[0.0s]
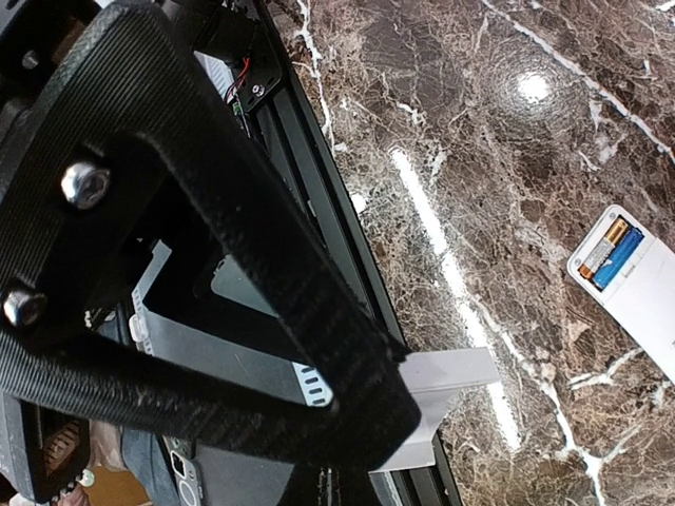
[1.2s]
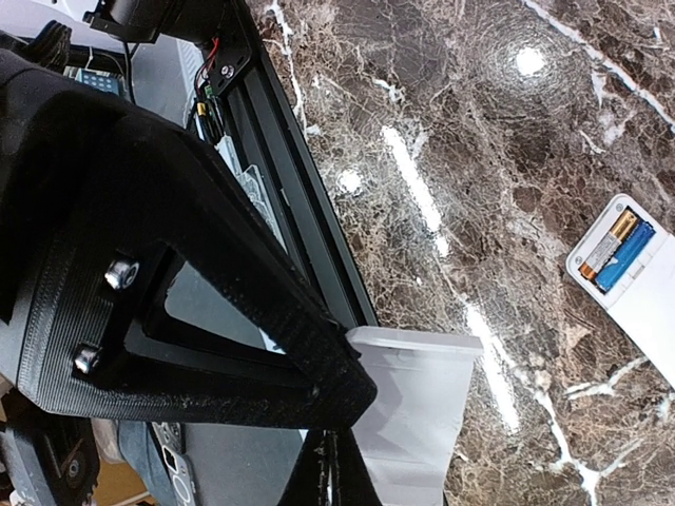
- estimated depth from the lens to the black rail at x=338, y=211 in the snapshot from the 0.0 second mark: 0.314 m
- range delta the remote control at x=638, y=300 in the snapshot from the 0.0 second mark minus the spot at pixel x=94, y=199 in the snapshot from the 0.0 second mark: 0.109 m
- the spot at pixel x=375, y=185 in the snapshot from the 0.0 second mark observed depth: 0.289 m
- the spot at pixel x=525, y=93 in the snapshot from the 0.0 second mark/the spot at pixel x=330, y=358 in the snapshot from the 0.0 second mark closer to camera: the spot at pixel x=330, y=358 in the snapshot from the 0.0 second mark
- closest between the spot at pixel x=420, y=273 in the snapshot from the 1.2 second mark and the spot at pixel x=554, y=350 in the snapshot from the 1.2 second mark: the spot at pixel x=554, y=350 in the snapshot from the 1.2 second mark
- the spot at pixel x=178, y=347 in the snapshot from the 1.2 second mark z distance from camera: 0.090 m
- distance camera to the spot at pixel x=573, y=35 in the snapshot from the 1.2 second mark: 0.152 m
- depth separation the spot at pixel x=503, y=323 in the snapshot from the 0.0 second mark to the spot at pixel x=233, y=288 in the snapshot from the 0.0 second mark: 0.165 m
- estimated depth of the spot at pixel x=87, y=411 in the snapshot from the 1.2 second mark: 0.061 m
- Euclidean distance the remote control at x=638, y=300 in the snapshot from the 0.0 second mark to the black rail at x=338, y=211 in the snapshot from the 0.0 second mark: 0.243 m
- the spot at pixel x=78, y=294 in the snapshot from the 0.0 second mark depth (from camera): 0.051 m
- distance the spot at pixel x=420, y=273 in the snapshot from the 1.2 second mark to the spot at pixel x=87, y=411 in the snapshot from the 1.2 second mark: 0.207 m
